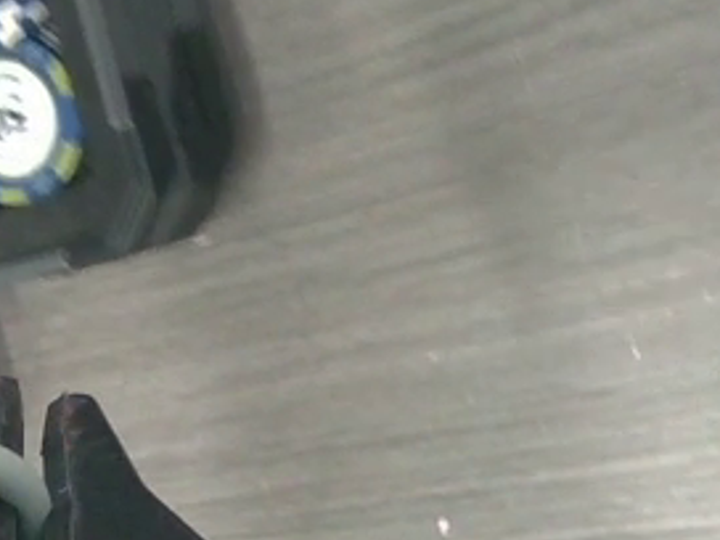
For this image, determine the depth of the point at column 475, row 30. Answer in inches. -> 10.3 in
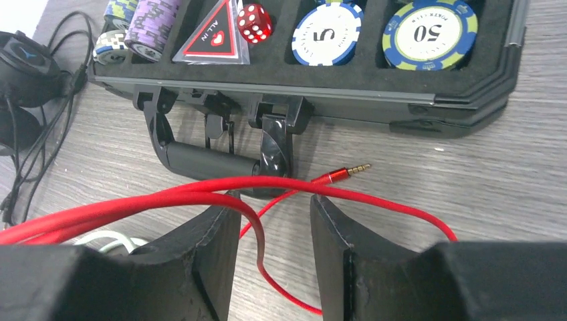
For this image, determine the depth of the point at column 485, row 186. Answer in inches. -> 5.9 in
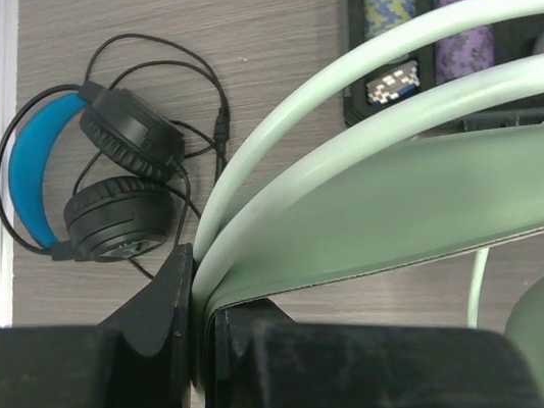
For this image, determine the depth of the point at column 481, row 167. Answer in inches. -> 4.0 in
